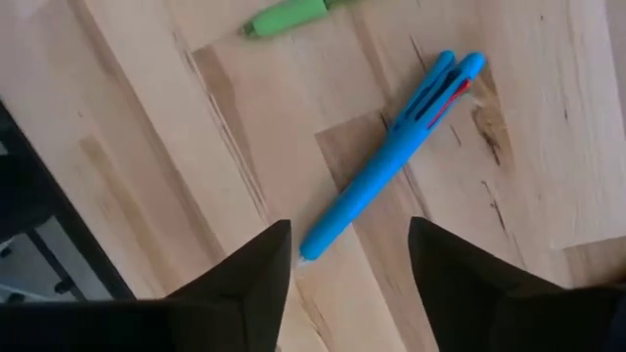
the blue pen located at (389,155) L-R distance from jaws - Right: 2.4 centimeters.
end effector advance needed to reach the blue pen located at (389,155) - 5.1 centimeters.
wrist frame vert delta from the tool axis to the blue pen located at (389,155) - Up: 1.1 centimeters.
